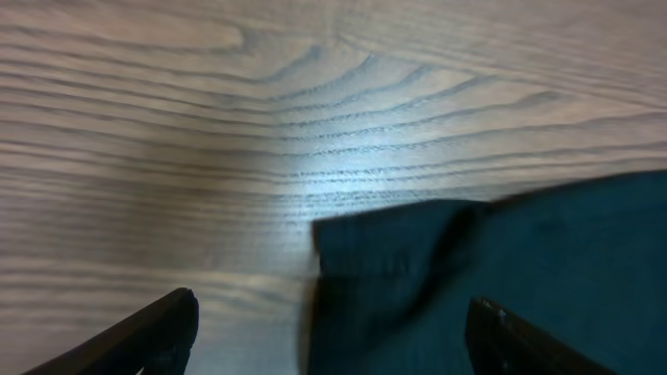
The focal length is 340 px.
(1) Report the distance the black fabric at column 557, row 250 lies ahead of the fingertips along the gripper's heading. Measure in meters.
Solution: 0.092 meters
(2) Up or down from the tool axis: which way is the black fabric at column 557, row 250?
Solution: down
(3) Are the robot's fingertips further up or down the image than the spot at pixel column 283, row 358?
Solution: up
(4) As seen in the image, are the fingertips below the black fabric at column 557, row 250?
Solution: yes
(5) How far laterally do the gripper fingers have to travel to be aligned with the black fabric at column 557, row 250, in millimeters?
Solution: right 133 millimeters
